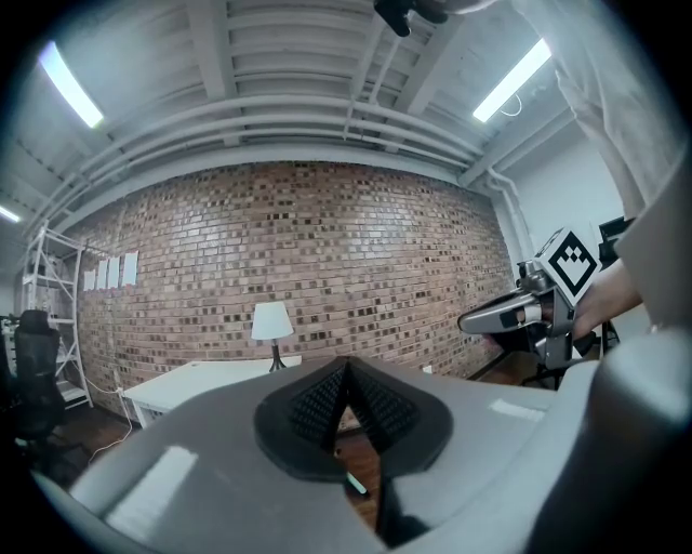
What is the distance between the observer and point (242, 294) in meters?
1.006

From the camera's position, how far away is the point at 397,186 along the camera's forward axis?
1499mm

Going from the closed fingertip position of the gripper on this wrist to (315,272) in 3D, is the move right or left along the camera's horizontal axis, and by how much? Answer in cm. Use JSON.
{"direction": "left", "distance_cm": 21.9}

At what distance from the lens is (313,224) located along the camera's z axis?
1.213 m

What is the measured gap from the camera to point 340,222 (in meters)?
1.267

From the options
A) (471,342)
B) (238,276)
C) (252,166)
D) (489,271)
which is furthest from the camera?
(489,271)

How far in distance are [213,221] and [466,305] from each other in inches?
95.52

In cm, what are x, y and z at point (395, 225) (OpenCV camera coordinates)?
(45.1, -45.4, 139.1)

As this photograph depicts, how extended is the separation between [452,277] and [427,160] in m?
1.558

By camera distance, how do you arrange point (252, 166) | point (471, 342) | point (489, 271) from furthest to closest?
point (489, 271)
point (471, 342)
point (252, 166)

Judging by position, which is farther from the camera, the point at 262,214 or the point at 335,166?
the point at 335,166

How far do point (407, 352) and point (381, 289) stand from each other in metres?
0.560

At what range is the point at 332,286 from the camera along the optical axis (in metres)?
1.163

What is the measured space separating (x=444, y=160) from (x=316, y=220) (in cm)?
173.6

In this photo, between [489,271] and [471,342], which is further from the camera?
[489,271]

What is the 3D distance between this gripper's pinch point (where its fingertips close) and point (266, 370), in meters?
0.909

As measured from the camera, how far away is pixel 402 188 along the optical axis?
1511mm

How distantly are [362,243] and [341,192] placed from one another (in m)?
0.510

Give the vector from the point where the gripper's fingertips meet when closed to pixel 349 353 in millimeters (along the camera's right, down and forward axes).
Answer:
(28, 500, 994)

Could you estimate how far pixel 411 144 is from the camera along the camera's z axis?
1500 mm

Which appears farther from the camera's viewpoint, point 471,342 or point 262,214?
point 471,342

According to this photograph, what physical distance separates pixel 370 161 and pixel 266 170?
3.360 feet

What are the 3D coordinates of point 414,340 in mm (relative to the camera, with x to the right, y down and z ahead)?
(577, 531, 1238)

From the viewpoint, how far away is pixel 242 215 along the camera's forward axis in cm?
109.7

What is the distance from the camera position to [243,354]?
0.936m

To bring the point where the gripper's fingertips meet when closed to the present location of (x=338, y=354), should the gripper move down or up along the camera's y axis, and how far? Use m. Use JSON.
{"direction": "down", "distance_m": 0.500}

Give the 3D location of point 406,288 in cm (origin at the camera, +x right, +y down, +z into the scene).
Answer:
(50.7, 10.1, 130.1)
